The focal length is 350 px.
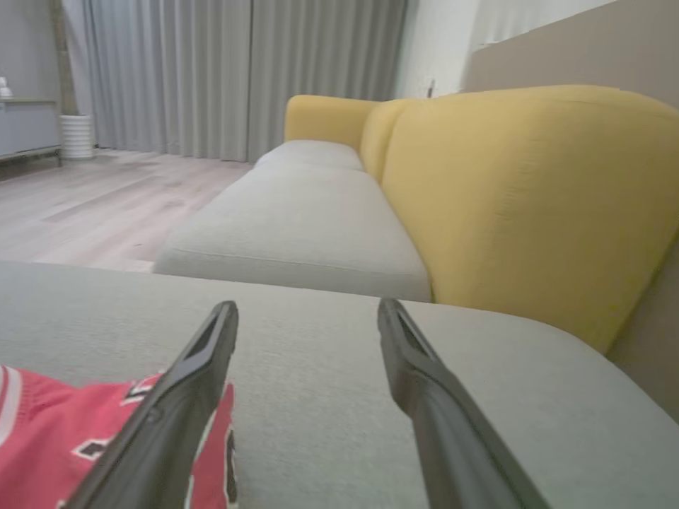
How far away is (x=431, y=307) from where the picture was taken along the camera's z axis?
19.46 inches

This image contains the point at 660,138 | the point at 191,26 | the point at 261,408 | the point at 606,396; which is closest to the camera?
the point at 261,408

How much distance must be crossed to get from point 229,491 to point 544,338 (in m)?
0.432

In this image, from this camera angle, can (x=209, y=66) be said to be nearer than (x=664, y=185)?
No

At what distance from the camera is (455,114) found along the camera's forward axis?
0.852 m

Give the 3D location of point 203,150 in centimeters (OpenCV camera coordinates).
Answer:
(-146.2, -112.0, 370.3)

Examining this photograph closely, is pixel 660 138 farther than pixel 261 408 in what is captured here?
Yes

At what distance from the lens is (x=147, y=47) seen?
330.2cm

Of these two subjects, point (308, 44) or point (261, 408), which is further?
point (308, 44)

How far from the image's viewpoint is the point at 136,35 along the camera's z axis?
325.7 cm

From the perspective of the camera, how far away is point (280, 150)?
83.70 inches

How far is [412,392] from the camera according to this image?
0.267 ft

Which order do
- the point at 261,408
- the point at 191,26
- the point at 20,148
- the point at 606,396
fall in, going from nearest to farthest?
the point at 261,408 → the point at 606,396 → the point at 20,148 → the point at 191,26

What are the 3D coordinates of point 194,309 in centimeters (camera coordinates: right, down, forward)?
(-16.8, 6.3, 38.5)

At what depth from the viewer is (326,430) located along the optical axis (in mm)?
255

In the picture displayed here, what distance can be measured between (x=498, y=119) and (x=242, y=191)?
2.152 feet

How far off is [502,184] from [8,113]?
116.84 inches

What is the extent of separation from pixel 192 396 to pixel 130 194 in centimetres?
248.5

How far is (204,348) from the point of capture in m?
0.086

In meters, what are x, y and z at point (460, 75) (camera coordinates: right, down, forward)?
(0.562, -0.838, 1.763)

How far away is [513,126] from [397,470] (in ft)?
1.794

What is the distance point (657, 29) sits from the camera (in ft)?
2.251

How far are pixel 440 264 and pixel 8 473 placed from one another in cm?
69.2
